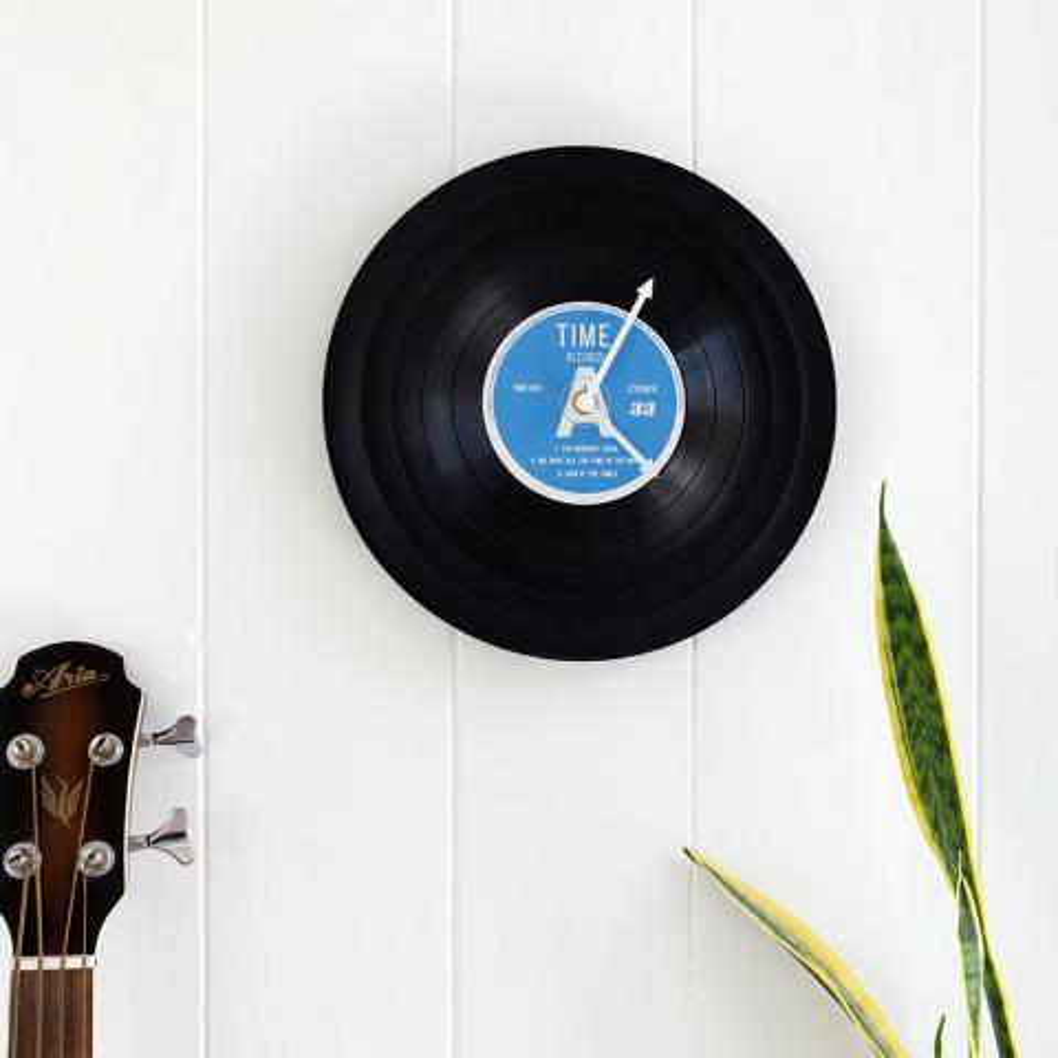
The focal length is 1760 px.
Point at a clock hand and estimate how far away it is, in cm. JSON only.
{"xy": [622, 333], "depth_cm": 88.7}
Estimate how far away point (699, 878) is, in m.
0.91
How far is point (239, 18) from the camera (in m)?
0.90
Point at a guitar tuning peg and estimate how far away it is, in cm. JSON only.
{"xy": [168, 838], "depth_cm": 86.6}
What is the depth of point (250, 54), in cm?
90.0
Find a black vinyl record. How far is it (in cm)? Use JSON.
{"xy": [580, 404], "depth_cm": 88.3}
